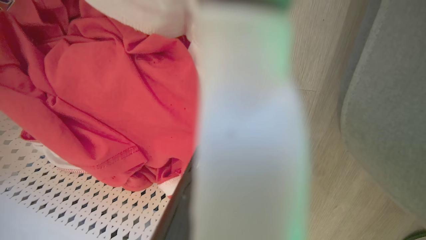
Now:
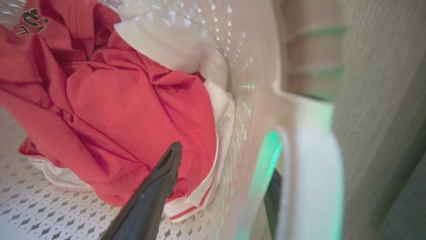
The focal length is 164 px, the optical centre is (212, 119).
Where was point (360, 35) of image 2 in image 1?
out of view
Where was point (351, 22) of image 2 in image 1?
out of view
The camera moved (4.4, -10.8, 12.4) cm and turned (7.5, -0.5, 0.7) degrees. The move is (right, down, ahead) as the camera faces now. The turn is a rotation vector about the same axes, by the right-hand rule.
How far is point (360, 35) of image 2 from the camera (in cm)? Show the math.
Match in image 1: out of view, so can't triangulate
Estimated depth: about 16.8 cm
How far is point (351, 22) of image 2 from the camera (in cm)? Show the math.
Match in image 1: out of view, so can't triangulate
Estimated depth: about 16.7 cm
